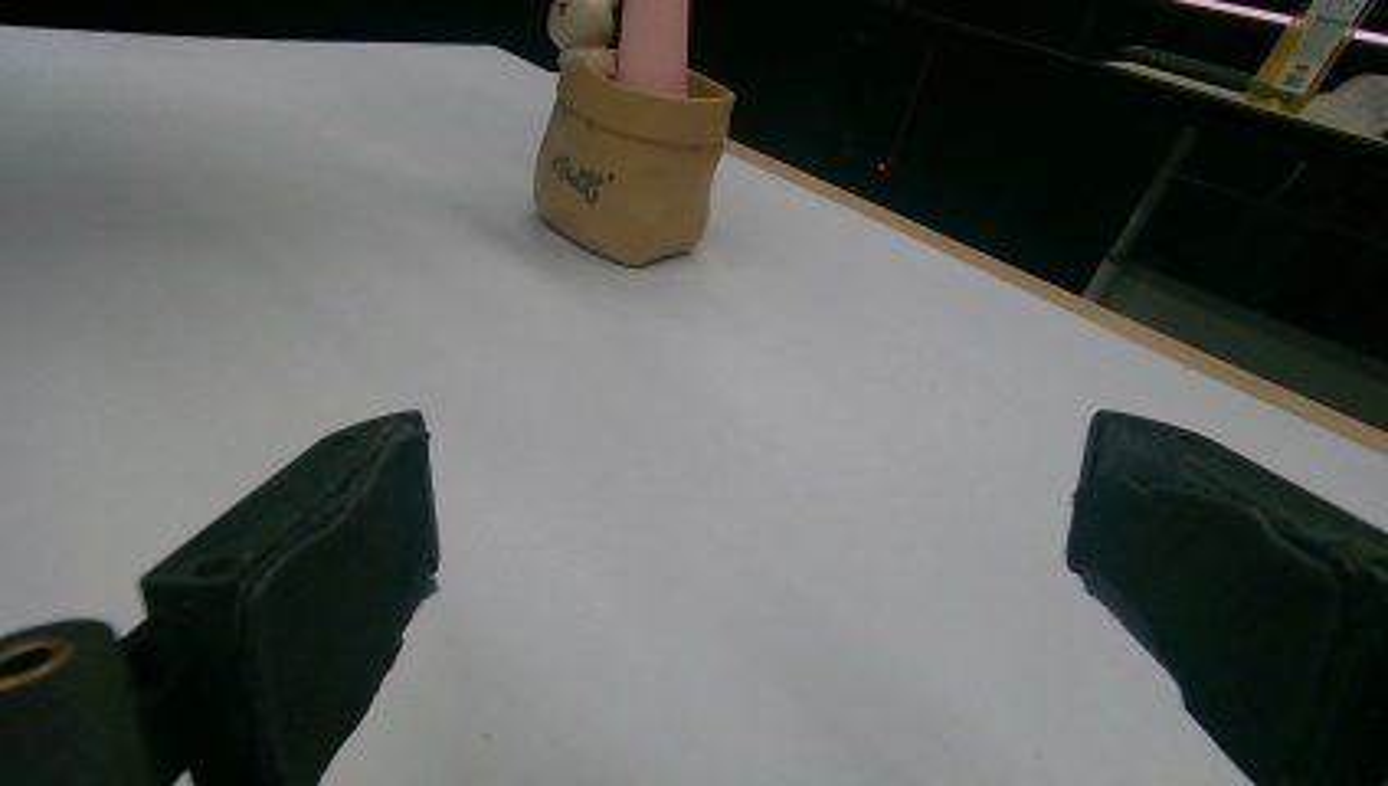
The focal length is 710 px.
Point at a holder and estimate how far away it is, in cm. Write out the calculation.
Position in the image: (633, 139)
Edge pixels: (544, 142), (710, 180)
Size in the image = sqrt((710 - 544)^2 + (180 - 142)^2) = 170 px
Actual size: about 7.7 cm
Depth = focal length * actual size / size in the image = 710 * 7.7 / 170 = 32.2 cm
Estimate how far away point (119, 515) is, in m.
0.164
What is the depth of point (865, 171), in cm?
192.6
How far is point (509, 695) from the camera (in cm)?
14.7
